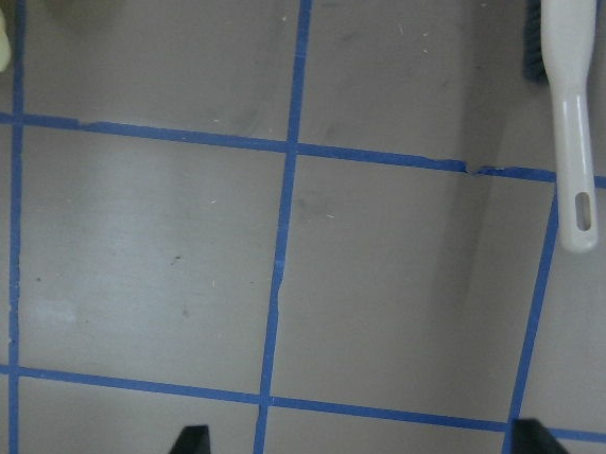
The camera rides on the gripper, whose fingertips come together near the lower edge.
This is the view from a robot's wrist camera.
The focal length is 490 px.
vertical gripper jog to the brush handle near column 567, row 31 in wrist frame	up: 20 centimeters
the brush handle near column 567, row 31 side-to-side offset from the fingertips	right: 17 centimeters
viewer distance to the brush handle near column 567, row 31	36 centimeters
